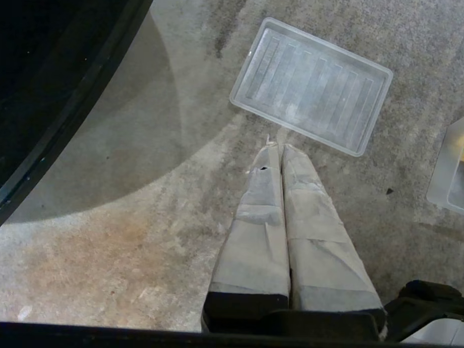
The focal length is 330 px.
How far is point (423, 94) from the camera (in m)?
0.640
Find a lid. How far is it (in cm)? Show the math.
Position in the image: (311, 85)
Edges: (246, 58), (378, 116)
Apparent size = sqrt((378 - 246)**2 + (116 - 58)**2) = 144 px
Actual size ~ 27.7 cm
Distance = focal length * actual size / apparent size = 330 * 27.7 / 144 = 63.5 cm
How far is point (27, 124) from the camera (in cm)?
16.4
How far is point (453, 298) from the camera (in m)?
0.487
